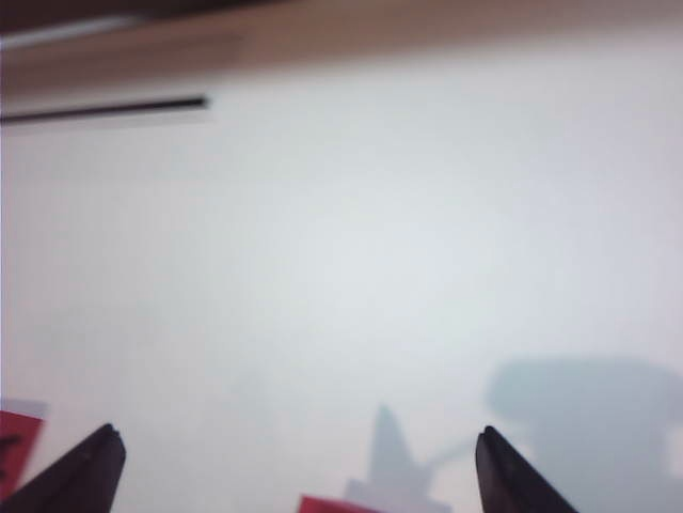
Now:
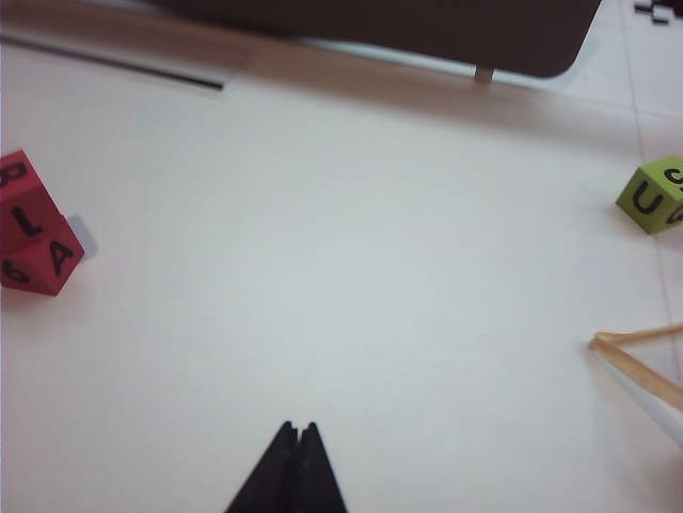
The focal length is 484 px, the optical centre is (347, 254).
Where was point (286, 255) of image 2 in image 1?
[319, 375]
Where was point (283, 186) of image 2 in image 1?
[301, 240]
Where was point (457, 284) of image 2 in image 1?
[644, 387]
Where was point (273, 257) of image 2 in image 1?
[300, 381]
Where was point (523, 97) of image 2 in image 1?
out of view
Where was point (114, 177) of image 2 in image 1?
[88, 285]
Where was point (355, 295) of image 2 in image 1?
[445, 442]
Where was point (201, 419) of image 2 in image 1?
out of view
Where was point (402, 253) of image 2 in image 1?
[518, 332]
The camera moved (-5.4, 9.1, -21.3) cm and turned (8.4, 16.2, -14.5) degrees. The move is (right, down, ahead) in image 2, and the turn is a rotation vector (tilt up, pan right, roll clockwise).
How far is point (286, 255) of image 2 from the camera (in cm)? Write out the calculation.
In image 1: (319, 375)
Lens distortion: small
Without the rotation = (319, 375) rotated by (-8.4, -16.2, 14.5) degrees = (128, 434)
Disparity in y = 434 - 255 = 179 px
Pixels from centre = 434 - 254 = 180 px
Depth = (focal length · move down - pixels from centre · move ahead) / disparity = (484 · 9.1 - 180 · (-21.3)) / 179 = (4404.4 - (-3834)) / 179 = 8238.4 / 179 = 46.0 cm
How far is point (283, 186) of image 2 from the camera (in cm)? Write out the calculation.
In image 1: (301, 240)
Lens distortion: small
Without the rotation = (301, 240) rotated by (-8.4, -16.2, 14.5) degrees = (152, 282)
Disparity in x = 152 - 283 = -131 px
Pixels from centre = 152 - 347 = -195 px
Depth = (focal length · move right - pixels from centre · move ahead) / disparity = (484 · (-5.4) - (-195) · (-21.3)) / (-131) = (-2613.6 - 4153.5) / (-131) = -6767.1 / (-131) = 51.7 cm
